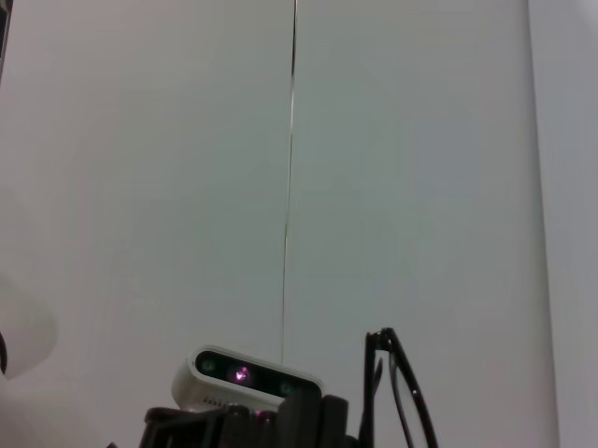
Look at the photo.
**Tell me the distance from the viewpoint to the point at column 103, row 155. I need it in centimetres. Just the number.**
84.8

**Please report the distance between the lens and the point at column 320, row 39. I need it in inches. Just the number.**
37.1

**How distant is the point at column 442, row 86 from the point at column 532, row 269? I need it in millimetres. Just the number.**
332

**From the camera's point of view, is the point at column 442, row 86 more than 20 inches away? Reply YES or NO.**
YES.

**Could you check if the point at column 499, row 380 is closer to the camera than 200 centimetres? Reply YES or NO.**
YES.

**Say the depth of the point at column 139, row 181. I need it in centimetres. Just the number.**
84.8

